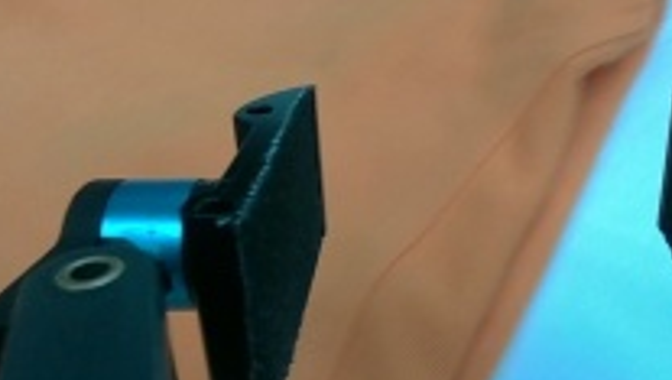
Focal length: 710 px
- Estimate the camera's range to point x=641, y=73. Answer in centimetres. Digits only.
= 19.8
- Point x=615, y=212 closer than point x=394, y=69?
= Yes.
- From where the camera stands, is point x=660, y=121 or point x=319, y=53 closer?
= point x=660, y=121
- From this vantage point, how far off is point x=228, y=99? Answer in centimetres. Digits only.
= 21.8
